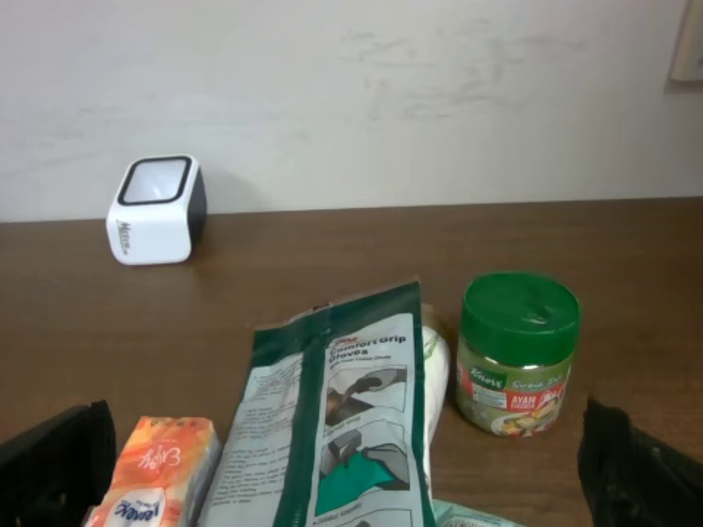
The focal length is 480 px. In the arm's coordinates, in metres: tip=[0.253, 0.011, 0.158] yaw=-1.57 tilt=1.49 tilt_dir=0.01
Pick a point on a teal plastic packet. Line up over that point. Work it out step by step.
Teal plastic packet: pixel (321, 467)
Going straight down, the gripper lands: below the image
Error right in the image ≈ -0.018 m
Error up in the image ≈ 0.093 m
Image right, in the arm's axes = (cos(yaw), sin(yaw)) = (cos(-1.57), sin(-1.57)) = (0.001, -1.000)
Image up, in the arm's axes = (-sin(yaw), cos(yaw)) = (1.000, 0.001)
Move = error right × image right + error up × image up = -0.018 × (0.001, -1.000) + 0.093 × (1.000, 0.001) = (0.093, 0.018) m
Target = tip + move = (0.253, 0.011) + (0.093, 0.018) = (0.346, 0.029) m
Length of the move = √(0.093² + 0.018²) = 0.095 m
Lined up already (within 0.02 m)? 0.095 ≥ 0.02, so no
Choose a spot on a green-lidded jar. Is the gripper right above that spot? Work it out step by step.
Green-lidded jar: pixel (520, 319)
Going straight down, the gripper lands: below the image
Error right in the image ≈ 0.095 m
Error up in the image ≈ 0.150 m
Image right, in the arm's axes = (cos(yaw), sin(yaw)) = (cos(-1.57), sin(-1.57)) = (0.001, -1.000)
Image up, in the arm's axes = (-sin(yaw), cos(yaw)) = (1.000, 0.001)
Move = error right × image right + error up × image up = 0.095 × (0.001, -1.000) + 0.150 × (1.000, 0.001) = (0.150, -0.095) m
Target = tip + move = (0.253, 0.011) + (0.150, -0.095) = (0.403, -0.084) m
Length of the move = √(0.150² + (-0.095)²) = 0.178 m
Lined up (within 0.02 m)? 0.178 ≥ 0.02, so no
